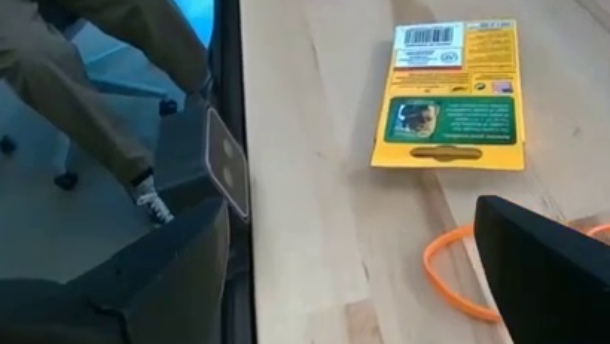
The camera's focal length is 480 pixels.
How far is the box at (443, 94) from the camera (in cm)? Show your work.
Real size ≈ 7.0 cm
Endpoints: (384, 94), (521, 94)
Size in pixels = 521 − 384 = 137 px
Depth = focal length × real size / size in pixels = 480 × 7.0 / 137 = 24.5 cm
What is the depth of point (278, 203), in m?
0.245
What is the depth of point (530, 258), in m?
0.084
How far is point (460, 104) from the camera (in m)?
0.248
